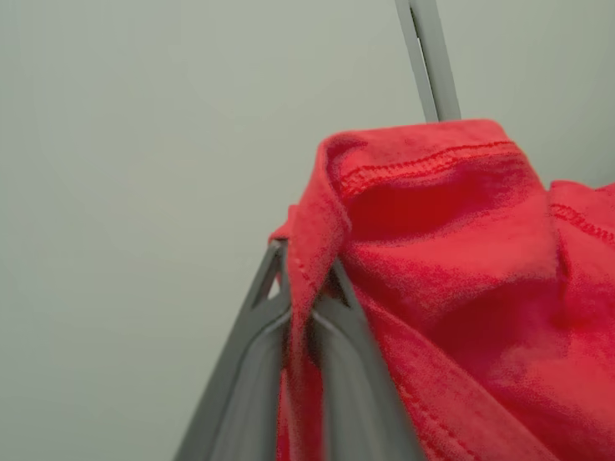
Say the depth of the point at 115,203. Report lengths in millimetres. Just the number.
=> 473
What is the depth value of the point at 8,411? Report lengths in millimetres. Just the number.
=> 442
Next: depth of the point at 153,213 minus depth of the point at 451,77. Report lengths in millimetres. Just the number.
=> -214
